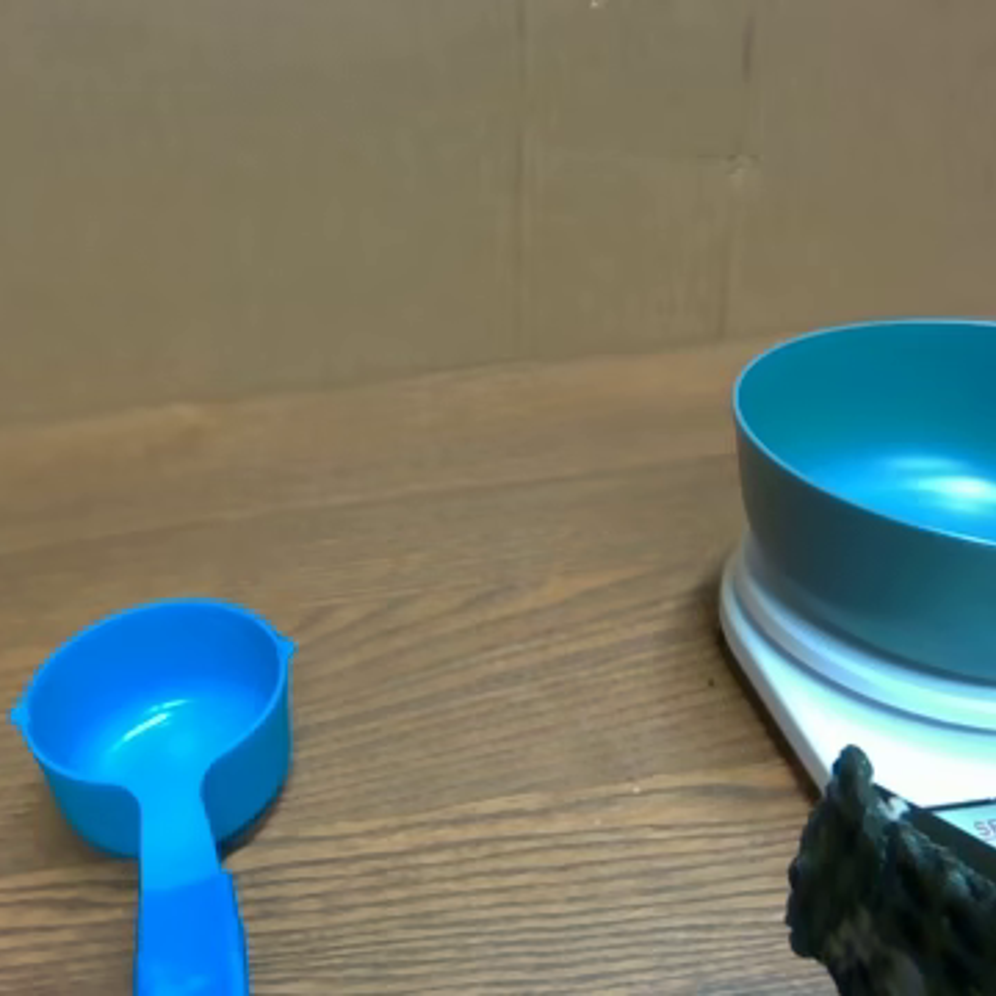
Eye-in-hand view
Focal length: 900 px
Which side edge, right or left, would the handle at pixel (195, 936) leave the frame through if it took the shortest horizontal path out?
(a) right
(b) left
Answer: b
Which half of the photo should I crop off to keep the handle, right or left?
(a) right
(b) left
Answer: a
